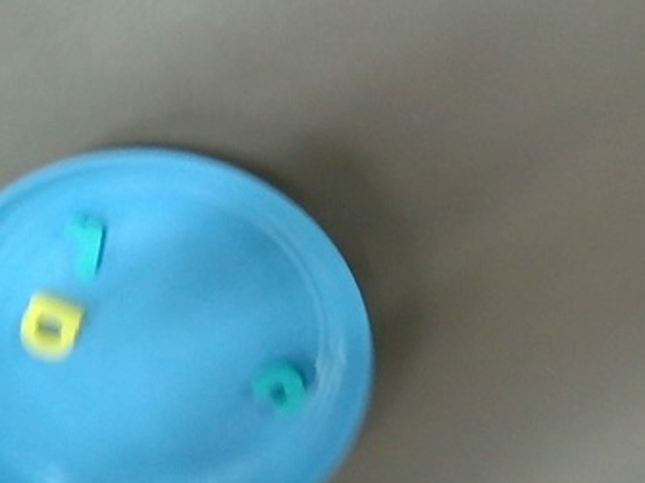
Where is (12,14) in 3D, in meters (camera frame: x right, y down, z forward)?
(-0.126, -0.092, 0.303)

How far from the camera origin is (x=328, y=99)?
0.33 meters

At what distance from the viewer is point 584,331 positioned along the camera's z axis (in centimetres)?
37.8

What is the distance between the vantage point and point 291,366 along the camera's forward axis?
1.168ft

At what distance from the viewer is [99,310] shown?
13.35 inches

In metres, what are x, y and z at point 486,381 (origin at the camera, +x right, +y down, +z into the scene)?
(0.083, 0.072, 0.379)

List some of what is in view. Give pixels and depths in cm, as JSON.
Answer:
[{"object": "blue plate", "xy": [145, 353], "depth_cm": 34.7}]

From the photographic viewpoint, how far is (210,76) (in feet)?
1.05

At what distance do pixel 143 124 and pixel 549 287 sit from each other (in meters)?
0.21

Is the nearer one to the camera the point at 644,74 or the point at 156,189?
the point at 156,189

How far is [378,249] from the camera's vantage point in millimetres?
351

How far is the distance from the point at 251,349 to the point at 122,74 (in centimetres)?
13.7

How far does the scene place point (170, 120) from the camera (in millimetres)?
323

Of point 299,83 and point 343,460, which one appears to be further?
point 343,460

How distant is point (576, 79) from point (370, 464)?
8.47 inches

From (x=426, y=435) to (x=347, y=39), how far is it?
0.20 m

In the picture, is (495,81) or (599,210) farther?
(599,210)

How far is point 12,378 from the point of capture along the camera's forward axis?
0.34 meters
